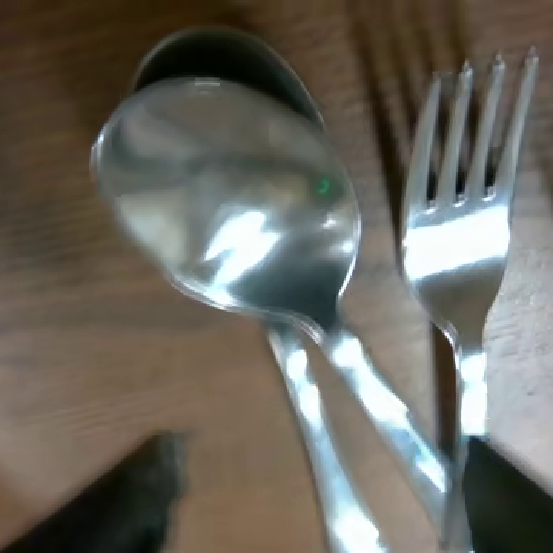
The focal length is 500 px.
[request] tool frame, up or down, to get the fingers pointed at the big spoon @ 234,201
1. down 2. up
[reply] 2
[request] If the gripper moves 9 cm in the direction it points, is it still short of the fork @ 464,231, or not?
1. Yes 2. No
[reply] 2
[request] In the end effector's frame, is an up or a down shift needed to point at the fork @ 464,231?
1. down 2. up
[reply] 2
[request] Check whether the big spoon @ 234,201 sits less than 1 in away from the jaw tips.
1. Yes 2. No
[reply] 2
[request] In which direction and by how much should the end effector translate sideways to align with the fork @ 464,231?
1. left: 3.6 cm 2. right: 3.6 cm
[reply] 2
